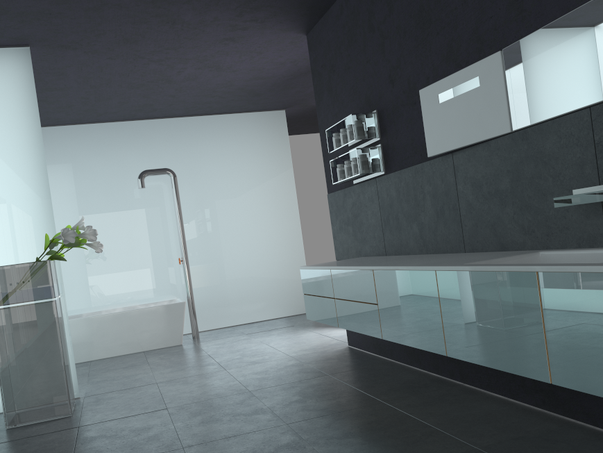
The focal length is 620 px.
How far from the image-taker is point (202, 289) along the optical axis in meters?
10.8

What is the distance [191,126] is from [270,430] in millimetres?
7410

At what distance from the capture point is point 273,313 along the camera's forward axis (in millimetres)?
11118

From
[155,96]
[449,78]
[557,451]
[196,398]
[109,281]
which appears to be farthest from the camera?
[109,281]

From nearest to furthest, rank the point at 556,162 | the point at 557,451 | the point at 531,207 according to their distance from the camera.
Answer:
the point at 557,451 → the point at 556,162 → the point at 531,207

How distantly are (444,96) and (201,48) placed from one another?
3789 millimetres

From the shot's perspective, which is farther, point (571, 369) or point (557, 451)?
point (557, 451)

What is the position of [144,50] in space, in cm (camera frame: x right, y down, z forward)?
(-183, -204, 724)

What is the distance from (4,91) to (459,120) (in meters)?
4.73

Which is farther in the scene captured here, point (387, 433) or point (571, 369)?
point (387, 433)

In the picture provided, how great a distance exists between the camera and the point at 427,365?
557cm

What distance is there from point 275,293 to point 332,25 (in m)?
5.62

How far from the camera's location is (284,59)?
27.4ft

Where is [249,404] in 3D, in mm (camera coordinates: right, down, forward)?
(-454, 1547, 5303)

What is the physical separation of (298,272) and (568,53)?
8.18 meters

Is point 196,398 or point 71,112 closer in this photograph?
point 196,398

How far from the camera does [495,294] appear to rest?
321 centimetres

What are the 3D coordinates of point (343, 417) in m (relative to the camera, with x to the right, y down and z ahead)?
(0.31, 1.42, 4.55)

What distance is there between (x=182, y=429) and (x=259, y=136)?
7237mm

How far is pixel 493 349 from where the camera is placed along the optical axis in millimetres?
3279

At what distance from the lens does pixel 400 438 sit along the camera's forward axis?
392 centimetres

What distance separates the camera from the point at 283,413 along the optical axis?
4855mm

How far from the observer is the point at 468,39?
14.6ft
